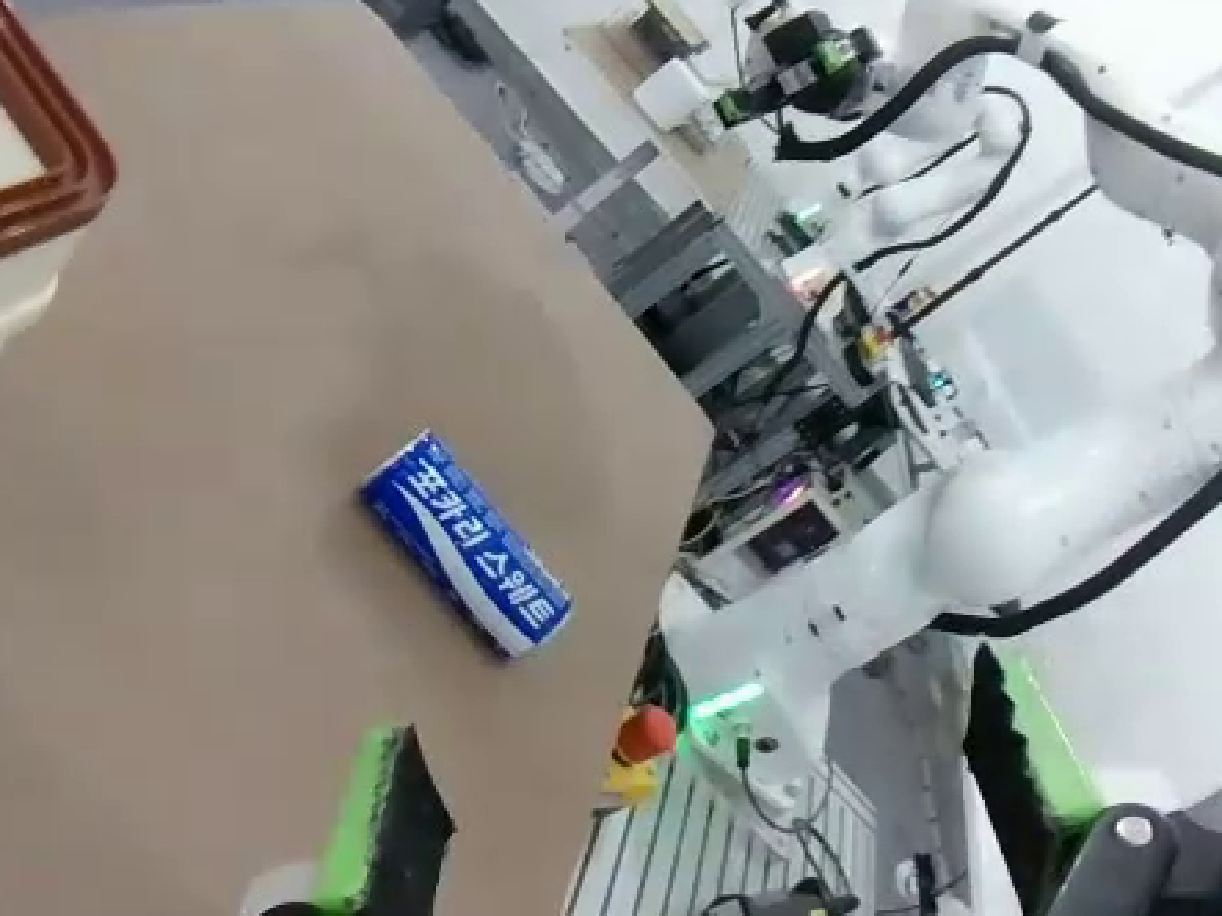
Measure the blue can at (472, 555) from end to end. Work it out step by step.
Physical span ≈ 13.0 cm
Edges: (393, 459), (544, 642)
Apparent span = sqrt((544 - 393)^2 + (642 - 459)^2) = 237 px
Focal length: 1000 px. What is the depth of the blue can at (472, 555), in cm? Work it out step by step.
Depth = focal length * physical span / apparent span = 1000 * 13.0 / 237 = 54.9 cm
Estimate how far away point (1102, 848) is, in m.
0.090
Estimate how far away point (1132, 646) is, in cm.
349.7
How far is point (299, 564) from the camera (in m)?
0.481
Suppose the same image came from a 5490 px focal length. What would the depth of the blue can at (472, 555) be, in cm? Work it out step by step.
Depth = focal length * physical span / apparent span = 5490 * 13.0 / 237 = 301.1 cm
